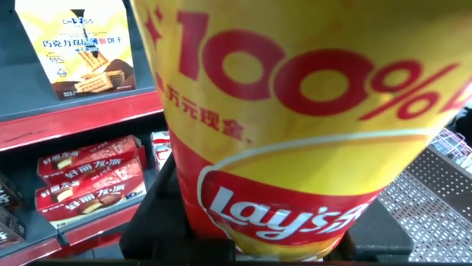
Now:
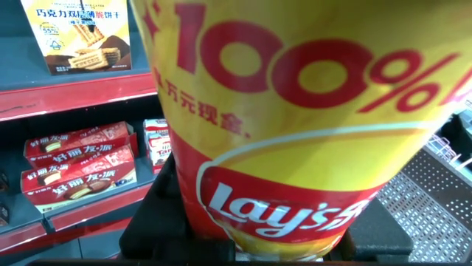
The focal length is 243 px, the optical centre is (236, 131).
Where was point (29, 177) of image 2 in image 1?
[42, 195]
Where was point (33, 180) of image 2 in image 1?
[47, 198]
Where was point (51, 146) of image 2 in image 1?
[62, 163]
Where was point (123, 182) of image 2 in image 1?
[133, 195]
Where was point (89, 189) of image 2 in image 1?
[100, 203]
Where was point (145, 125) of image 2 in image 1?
[153, 138]
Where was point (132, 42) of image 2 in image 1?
[135, 62]
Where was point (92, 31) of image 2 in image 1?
[96, 56]
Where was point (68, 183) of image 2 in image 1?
[80, 199]
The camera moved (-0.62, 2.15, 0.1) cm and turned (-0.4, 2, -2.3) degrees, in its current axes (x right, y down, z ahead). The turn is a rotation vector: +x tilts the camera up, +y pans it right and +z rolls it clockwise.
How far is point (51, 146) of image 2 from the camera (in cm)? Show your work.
Match in image 1: (62, 163)
Lens distortion: small
Without the rotation = (62, 163) rotated by (0.4, -2, 2.3) degrees = (48, 155)
Shift in y = 155 − 146 = 9 px, too small to triangulate
Estimated depth ≈ 58.1 cm
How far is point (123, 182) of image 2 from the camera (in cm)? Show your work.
Match in image 1: (133, 195)
Lens distortion: small
Without the rotation = (133, 195) rotated by (0.4, -2, 2.3) degrees = (121, 190)
Shift in y = 190 − 182 = 8 px, too small to triangulate
Estimated depth ≈ 66.1 cm
